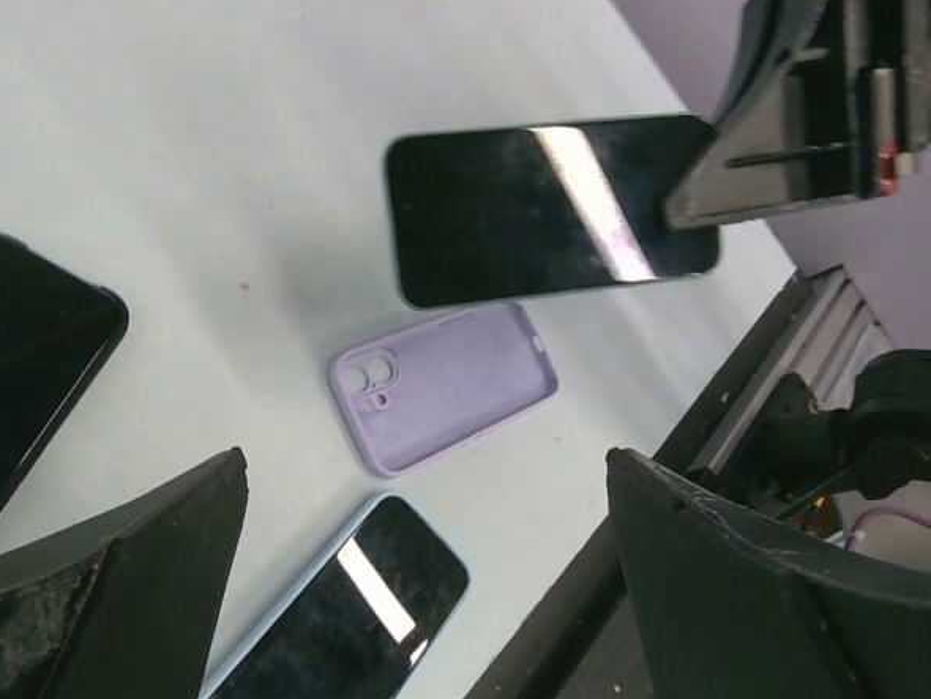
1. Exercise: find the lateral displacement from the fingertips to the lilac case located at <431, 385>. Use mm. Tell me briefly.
Close to 5mm to the right.
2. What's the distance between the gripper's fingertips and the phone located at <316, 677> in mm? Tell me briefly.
Around 183mm, I'd say.
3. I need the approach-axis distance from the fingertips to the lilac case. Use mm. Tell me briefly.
About 149mm.
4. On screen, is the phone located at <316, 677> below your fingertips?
Yes.
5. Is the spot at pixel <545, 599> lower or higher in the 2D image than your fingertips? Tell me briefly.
In the 2D image, the spot at pixel <545, 599> appears lower than the fingertips.
